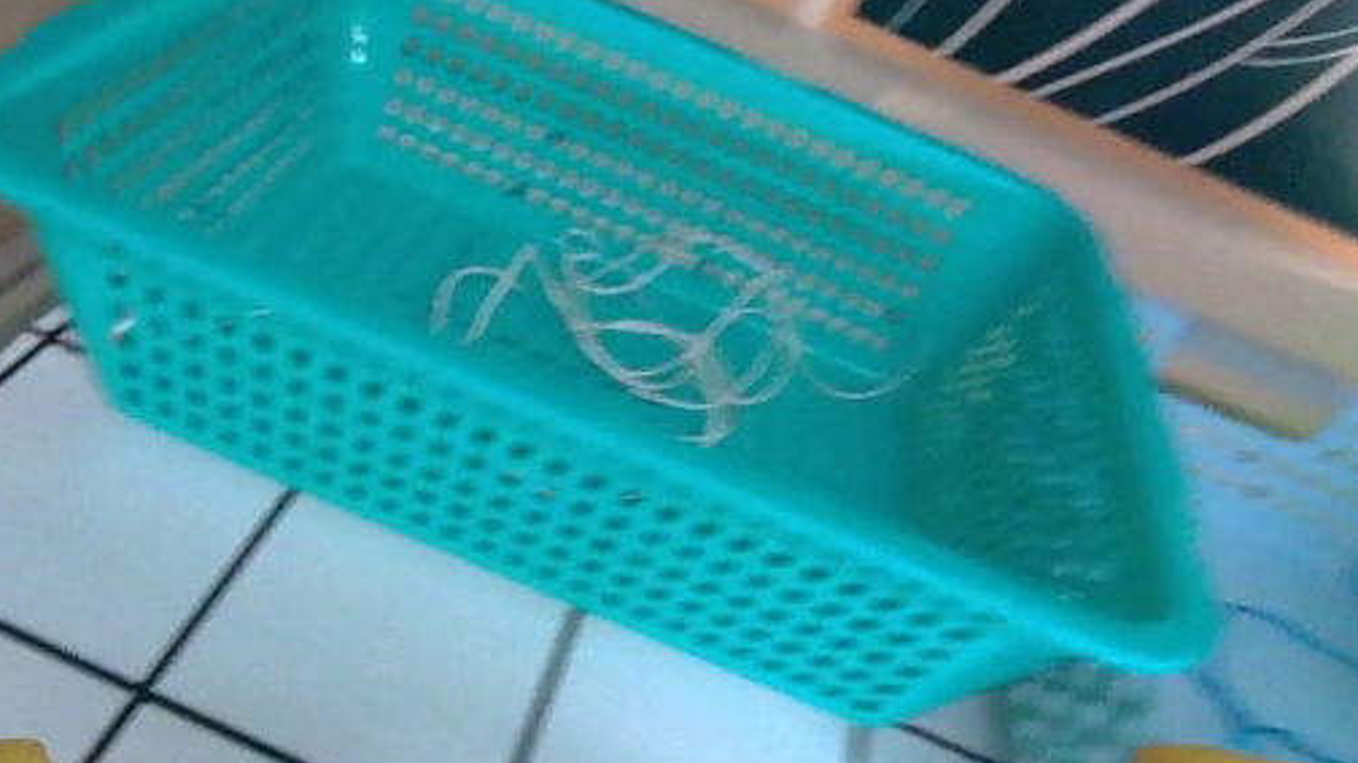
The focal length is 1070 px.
1. Range to the teal basket?
A: 18.5 inches
B: 12.7 inches
A
2. how long the teal basket in real life
A: 13.6 inches
B: 6.3 inches
A
